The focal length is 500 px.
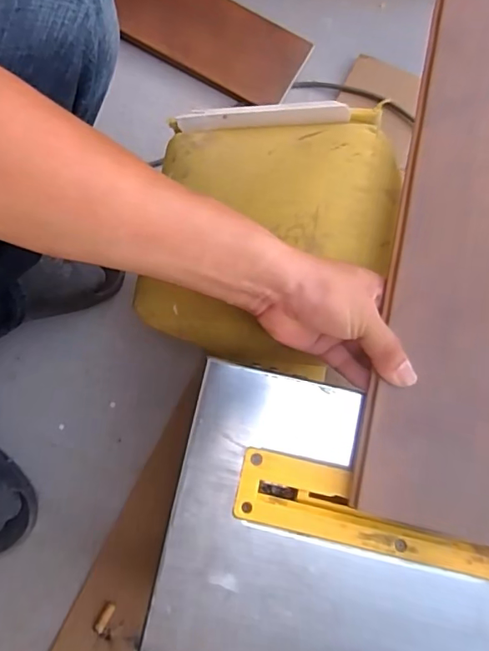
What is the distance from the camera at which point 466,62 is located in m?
0.402

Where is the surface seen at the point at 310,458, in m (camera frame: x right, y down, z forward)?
(0.049, 0.095, 0.386)

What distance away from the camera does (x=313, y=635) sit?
0.375m

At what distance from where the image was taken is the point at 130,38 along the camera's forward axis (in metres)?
0.693

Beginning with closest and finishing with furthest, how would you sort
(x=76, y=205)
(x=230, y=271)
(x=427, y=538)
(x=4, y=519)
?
1. (x=76, y=205)
2. (x=230, y=271)
3. (x=427, y=538)
4. (x=4, y=519)

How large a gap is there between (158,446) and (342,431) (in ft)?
1.121

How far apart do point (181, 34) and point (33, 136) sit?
0.524m

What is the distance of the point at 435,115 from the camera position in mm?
401

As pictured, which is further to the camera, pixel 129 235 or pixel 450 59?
pixel 450 59

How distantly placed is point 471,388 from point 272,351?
0.171 metres

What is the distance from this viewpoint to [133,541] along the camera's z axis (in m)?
0.660

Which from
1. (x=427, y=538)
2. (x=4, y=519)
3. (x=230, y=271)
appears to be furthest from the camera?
(x=4, y=519)

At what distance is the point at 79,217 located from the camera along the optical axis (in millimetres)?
302

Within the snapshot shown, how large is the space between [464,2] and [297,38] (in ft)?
1.097

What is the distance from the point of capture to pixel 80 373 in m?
0.683

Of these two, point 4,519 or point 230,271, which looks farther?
point 4,519

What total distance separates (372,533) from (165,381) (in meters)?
0.364

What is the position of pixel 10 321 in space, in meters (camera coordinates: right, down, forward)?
(-0.287, -0.009, 0.622)

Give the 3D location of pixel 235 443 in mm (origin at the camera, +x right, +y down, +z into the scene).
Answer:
(-6, 85, 386)

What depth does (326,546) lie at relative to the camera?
0.379m

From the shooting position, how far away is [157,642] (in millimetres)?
380

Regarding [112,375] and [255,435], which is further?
[112,375]

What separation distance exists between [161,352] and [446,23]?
0.496 m
